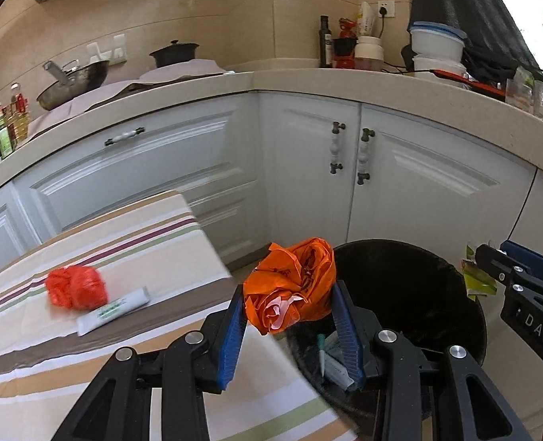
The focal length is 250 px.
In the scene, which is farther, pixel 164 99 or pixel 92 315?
pixel 164 99

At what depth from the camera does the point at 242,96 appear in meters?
0.677

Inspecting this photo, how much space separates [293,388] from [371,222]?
1.440 feet

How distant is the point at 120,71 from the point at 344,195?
43.71 inches

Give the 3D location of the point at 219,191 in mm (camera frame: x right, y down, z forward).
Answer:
(-175, -99, 807)

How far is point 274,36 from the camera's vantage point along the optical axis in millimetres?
673

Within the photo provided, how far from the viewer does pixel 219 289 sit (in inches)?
8.48

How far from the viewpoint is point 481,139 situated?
234mm

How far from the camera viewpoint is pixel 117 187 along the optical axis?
59.9 cm

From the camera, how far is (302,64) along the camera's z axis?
76.7 centimetres

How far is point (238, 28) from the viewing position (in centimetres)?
82.8

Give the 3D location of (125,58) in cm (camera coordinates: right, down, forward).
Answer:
(-67.9, -73.8, 77.7)

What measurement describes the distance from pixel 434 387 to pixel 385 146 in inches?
17.01

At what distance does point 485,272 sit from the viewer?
0.126 metres

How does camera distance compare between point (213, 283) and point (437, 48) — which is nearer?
point (213, 283)

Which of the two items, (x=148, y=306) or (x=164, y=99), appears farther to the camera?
(x=164, y=99)

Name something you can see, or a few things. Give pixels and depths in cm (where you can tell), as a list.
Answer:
- crumpled orange plastic bag (293, 281): 10.7 cm
- white tube (113, 310): 18.3 cm
- beige counter (406, 90): 29.5 cm
- red plastic wad (75, 287)
- black trash bin (425, 281): 32.5 cm
- striped tablecloth (87, 380)

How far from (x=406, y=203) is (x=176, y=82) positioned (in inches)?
25.94
